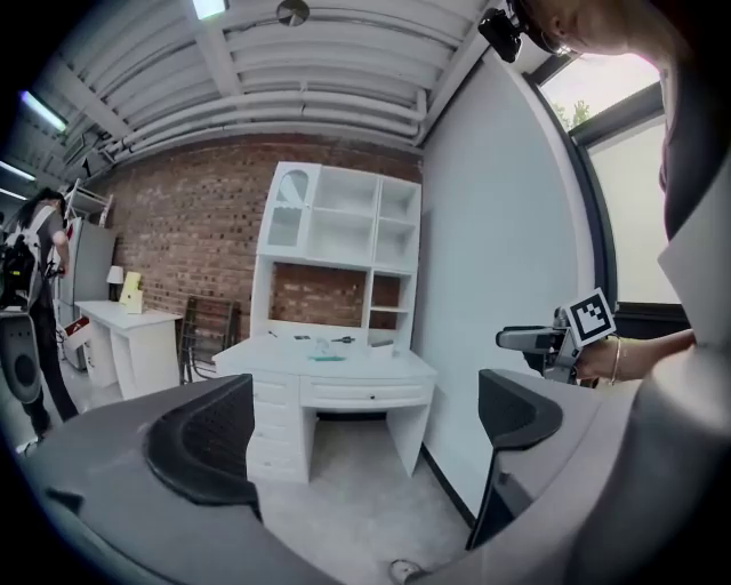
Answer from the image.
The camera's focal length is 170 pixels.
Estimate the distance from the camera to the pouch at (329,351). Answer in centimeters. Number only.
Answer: 84.7
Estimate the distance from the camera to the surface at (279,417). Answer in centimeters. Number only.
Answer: 61.1
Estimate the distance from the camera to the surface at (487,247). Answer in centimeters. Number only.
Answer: 77.3
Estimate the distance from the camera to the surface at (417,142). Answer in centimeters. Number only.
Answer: 126.7
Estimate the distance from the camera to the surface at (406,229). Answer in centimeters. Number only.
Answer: 118.7
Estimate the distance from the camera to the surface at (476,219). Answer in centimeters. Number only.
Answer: 83.9
